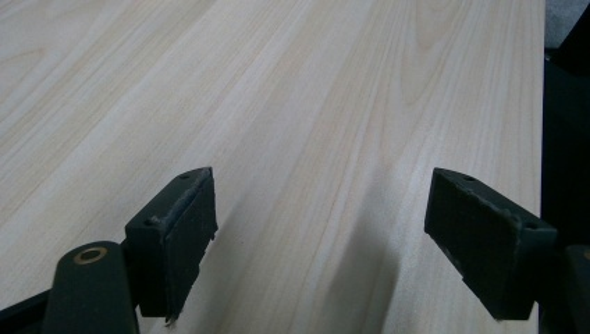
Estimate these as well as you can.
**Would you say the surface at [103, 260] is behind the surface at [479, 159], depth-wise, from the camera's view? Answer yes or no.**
no

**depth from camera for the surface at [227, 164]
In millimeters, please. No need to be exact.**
125

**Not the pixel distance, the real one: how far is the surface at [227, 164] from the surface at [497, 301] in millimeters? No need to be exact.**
98

